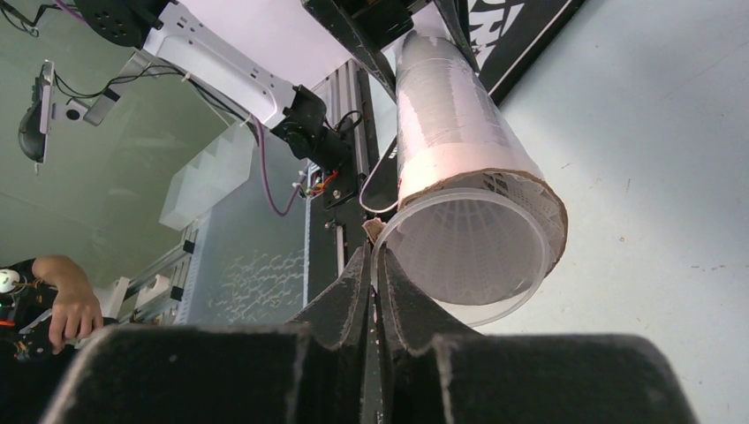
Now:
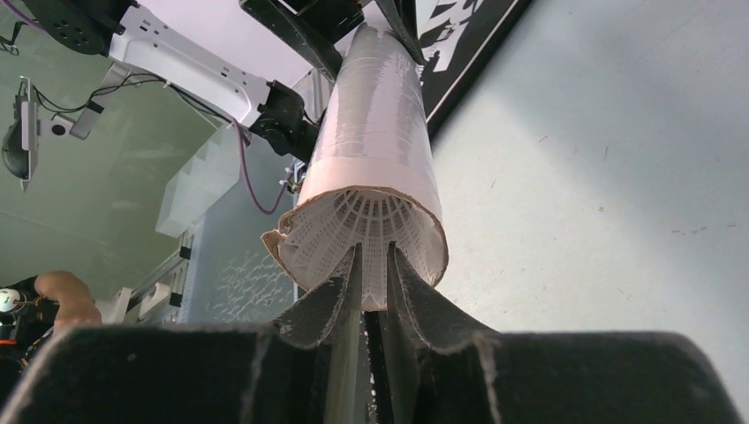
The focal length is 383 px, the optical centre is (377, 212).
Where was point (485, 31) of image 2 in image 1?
[514, 53]
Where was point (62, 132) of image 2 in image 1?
[76, 117]
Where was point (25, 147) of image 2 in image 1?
[42, 130]
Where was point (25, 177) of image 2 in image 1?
[39, 160]
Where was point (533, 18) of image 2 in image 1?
[559, 48]
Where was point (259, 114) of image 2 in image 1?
[283, 117]
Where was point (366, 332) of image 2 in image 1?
[378, 341]
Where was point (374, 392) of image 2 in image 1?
[381, 398]
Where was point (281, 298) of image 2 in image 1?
[289, 300]
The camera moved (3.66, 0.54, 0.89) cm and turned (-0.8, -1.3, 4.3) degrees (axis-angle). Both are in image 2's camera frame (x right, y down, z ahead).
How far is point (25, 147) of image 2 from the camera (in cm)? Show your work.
Match in image 1: (42, 130)
Lens distortion: small
With the camera's turn undone = (42, 130) rotated by (0.8, 1.3, -4.3) degrees = (51, 151)
Disparity in x = 51 - 25 = 26 px
Pixels from centre = 51 - 377 = -326 px
Depth = (focal length · move right - pixels from centre · move ahead) / disparity = (383 · 3.66 - (-326) · 0.89) / 26 = (1401.78 - (-290.14)) / 26 = 1691.92 / 26 = 65.1 cm
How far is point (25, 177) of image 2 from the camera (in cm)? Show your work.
Match in image 1: (39, 160)
Lens distortion: small
With the camera's turn undone = (39, 160) rotated by (0.8, 1.3, -4.3) degrees = (51, 180)
Disparity in x = 51 - 25 = 26 px
Pixels from centre = 51 - 377 = -326 px
Depth = (focal length · move right - pixels from centre · move ahead) / disparity = (383 · 3.66 - (-326) · 0.89) / 26 = (1401.78 - (-290.14)) / 26 = 1691.92 / 26 = 65.1 cm
